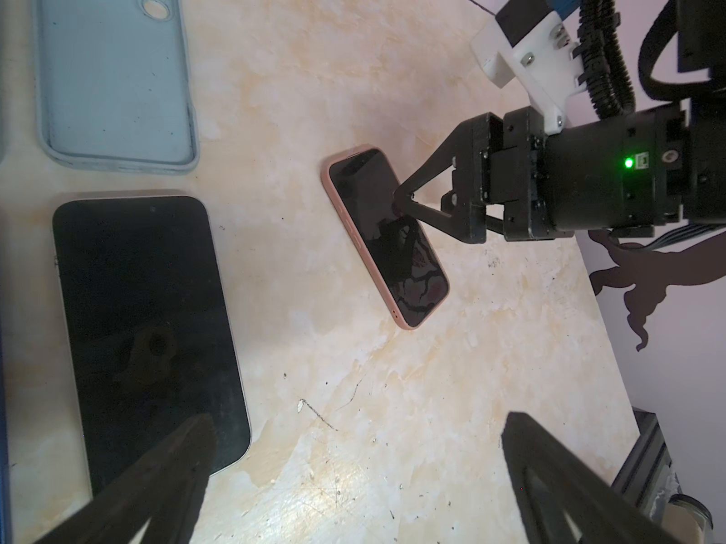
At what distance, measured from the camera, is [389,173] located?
28.3 cm

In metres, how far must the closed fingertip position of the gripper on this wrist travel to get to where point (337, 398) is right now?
0.129

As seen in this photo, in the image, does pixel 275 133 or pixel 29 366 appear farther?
pixel 275 133

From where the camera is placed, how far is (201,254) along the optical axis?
0.585ft

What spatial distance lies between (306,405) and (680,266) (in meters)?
0.606

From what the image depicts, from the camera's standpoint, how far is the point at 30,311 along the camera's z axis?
14.1 cm

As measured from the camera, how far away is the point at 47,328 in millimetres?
143

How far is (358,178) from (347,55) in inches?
5.34

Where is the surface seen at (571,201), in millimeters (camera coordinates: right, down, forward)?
(114, -36, 167)

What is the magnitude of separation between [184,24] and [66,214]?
0.503 ft

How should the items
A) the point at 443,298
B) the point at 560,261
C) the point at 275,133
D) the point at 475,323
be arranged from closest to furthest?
1. the point at 275,133
2. the point at 443,298
3. the point at 475,323
4. the point at 560,261

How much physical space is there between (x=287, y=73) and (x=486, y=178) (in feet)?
0.626

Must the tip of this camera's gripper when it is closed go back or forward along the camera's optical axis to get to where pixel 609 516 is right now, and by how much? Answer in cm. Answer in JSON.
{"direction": "back", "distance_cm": 3.1}

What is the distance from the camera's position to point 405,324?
26.0 cm

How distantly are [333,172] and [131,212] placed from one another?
0.140 meters

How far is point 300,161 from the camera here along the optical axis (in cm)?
24.2

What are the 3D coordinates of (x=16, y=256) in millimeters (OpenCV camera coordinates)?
(-164, -7, 141)

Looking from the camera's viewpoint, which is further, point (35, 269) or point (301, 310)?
point (301, 310)

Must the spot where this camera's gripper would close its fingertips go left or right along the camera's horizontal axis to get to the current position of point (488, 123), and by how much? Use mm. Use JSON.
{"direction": "right", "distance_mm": 71}

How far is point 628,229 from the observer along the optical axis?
0.536 feet

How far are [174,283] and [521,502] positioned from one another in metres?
0.179

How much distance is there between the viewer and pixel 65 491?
0.450 ft

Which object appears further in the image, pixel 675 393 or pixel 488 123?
pixel 675 393

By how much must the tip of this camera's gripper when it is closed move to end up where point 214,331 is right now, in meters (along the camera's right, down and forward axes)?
(-0.083, -0.015, 0.079)

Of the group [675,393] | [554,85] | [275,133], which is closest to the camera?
[554,85]

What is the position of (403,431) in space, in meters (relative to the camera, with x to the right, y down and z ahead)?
(0.032, 0.117, 0.245)

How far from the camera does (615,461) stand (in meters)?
0.425
